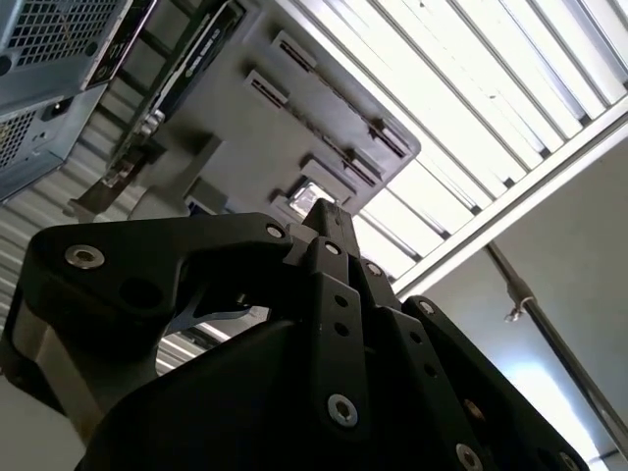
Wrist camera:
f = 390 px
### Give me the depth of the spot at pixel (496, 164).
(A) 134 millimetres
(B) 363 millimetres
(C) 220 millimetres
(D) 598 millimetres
(B) 363 millimetres

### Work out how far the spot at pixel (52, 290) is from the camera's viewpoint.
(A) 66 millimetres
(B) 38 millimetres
(A) 66 millimetres

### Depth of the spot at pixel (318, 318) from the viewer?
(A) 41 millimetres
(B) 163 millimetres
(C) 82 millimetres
(C) 82 millimetres

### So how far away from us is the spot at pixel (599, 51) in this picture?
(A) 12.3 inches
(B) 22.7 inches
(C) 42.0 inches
(A) 12.3 inches

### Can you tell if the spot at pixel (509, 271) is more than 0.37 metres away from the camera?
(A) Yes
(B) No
(A) Yes

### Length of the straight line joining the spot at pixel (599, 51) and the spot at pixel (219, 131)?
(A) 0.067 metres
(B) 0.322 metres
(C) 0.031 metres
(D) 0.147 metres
(B) 0.322 metres

